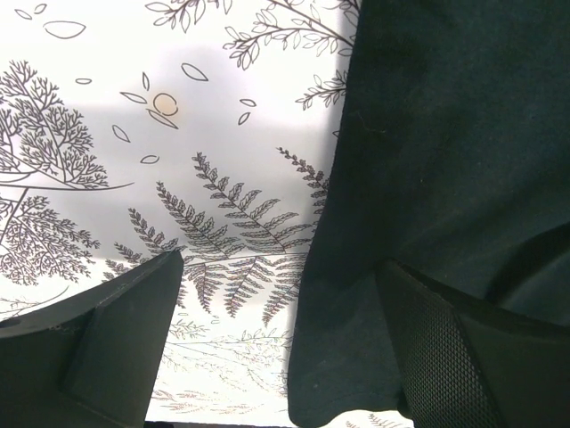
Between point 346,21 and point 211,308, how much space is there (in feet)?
0.446

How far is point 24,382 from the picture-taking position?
0.197 feet

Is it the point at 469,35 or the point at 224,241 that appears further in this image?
the point at 224,241

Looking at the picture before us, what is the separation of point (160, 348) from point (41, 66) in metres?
0.099

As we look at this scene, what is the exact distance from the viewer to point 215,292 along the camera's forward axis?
0.165 meters

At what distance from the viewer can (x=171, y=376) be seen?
0.704ft

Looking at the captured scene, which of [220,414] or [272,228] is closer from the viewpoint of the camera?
[272,228]

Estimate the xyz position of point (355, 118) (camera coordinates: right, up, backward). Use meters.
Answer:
(0.024, 0.031, -0.109)

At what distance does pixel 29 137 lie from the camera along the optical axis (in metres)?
0.115

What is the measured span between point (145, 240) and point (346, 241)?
8.2 cm

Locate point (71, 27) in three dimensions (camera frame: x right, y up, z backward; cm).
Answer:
(-5.7, 5.2, -9.5)

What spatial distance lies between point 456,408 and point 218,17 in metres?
0.115

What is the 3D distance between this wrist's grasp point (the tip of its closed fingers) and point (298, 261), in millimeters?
11

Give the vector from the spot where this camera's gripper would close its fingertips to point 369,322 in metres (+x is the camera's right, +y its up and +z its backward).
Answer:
(0.046, -0.034, -0.023)

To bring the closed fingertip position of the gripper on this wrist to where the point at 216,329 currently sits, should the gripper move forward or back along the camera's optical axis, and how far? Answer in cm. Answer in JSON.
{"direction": "forward", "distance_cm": 3.4}

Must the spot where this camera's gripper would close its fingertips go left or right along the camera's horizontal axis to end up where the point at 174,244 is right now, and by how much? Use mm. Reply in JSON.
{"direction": "left", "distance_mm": 42}

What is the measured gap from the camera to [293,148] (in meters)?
0.118

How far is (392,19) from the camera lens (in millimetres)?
93

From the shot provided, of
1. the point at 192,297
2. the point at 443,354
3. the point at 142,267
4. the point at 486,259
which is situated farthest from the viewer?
the point at 192,297

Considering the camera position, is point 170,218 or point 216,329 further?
point 216,329

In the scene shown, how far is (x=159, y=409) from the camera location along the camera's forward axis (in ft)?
0.799

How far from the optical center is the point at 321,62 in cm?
10.1

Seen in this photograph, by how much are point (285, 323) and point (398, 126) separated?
11.5cm

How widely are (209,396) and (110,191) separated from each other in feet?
0.543

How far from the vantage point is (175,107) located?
0.358 ft

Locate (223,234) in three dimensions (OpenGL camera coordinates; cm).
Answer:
(-2.2, -0.7, -14.2)

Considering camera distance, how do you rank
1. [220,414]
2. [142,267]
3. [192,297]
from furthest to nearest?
[220,414], [192,297], [142,267]
